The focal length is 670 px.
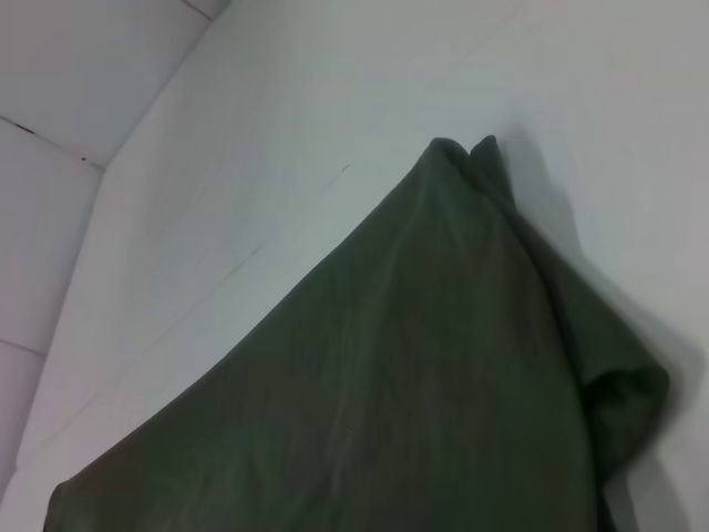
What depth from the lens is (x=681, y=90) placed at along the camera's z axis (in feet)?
0.919

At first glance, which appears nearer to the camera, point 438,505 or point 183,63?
point 438,505

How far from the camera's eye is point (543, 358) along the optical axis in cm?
27.2

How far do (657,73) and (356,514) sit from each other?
241 millimetres

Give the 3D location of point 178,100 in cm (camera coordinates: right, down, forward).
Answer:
(-27.7, -25.8, 102.8)

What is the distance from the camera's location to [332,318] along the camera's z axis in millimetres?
409

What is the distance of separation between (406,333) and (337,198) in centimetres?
16.7

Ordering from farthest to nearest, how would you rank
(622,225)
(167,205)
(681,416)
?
1. (167,205)
2. (622,225)
3. (681,416)

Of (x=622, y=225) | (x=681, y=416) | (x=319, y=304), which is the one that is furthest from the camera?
(x=319, y=304)

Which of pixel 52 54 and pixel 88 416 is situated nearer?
pixel 88 416

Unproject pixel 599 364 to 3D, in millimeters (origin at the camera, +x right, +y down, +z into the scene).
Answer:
(89, 35, 251)

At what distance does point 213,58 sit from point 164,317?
0.456 m

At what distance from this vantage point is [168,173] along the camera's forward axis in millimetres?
899

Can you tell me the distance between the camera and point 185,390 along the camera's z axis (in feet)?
1.796

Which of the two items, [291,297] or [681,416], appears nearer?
[681,416]

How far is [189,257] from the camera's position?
0.691 meters

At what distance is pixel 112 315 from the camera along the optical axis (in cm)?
83.4

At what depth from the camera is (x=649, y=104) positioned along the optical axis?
0.953 feet

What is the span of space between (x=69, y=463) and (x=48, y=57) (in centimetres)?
68.5

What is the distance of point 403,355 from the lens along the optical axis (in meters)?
0.339

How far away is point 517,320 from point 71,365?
2.503ft

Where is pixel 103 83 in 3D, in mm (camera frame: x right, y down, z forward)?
(-429, -310, 1130)

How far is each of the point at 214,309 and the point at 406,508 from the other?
1.073 ft
